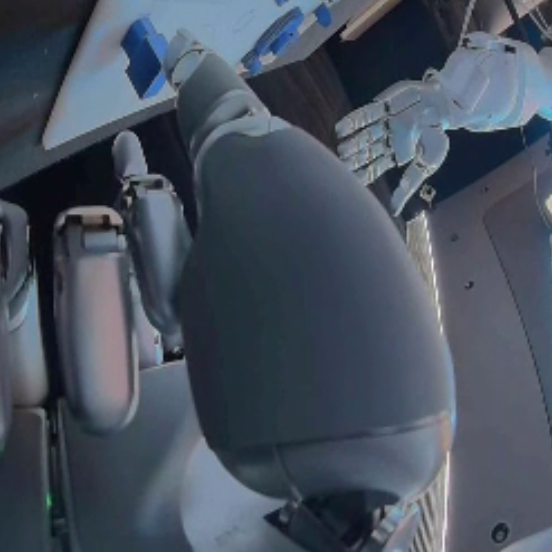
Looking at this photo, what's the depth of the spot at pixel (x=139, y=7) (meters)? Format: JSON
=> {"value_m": 0.091}
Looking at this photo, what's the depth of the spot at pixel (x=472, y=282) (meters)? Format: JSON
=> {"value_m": 1.942}
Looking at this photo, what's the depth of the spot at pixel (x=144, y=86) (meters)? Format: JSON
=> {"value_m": 0.103}
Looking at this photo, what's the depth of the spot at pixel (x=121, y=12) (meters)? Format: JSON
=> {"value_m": 0.085}
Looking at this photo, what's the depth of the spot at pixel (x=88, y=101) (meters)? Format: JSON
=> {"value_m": 0.128}
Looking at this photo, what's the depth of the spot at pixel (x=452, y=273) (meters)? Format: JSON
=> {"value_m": 2.151}
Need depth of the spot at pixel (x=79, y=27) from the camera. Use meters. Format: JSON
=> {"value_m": 0.078}
